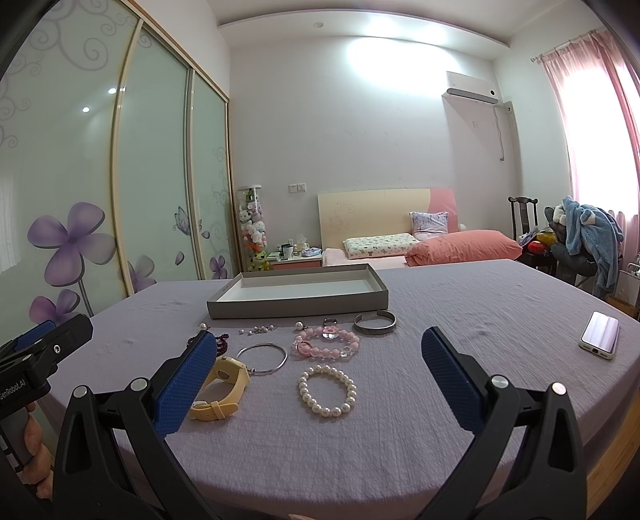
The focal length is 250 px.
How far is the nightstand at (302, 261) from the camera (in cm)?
231.6
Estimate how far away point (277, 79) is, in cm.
218.6
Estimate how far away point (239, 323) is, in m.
0.404
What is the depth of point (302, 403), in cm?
21.2
